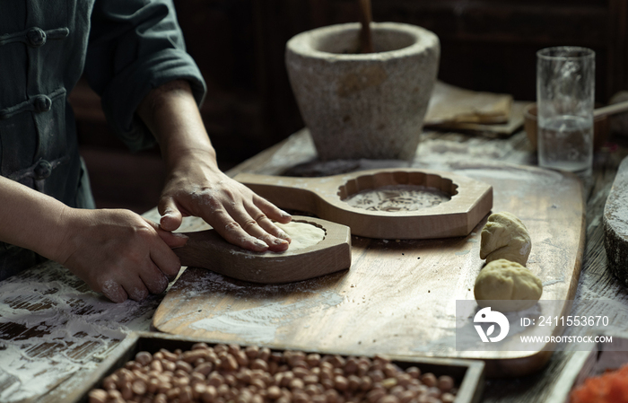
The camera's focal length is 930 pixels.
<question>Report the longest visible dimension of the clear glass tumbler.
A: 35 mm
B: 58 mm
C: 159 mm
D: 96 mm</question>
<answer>C</answer>
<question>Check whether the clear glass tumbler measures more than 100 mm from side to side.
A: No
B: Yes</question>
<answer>A</answer>
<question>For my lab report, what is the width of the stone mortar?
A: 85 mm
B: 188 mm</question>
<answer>B</answer>
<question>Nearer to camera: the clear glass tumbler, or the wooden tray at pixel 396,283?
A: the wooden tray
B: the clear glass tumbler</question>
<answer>A</answer>
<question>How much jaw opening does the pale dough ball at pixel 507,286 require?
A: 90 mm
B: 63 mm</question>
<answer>B</answer>
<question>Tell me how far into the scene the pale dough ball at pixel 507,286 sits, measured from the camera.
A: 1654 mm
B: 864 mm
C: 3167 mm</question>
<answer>B</answer>
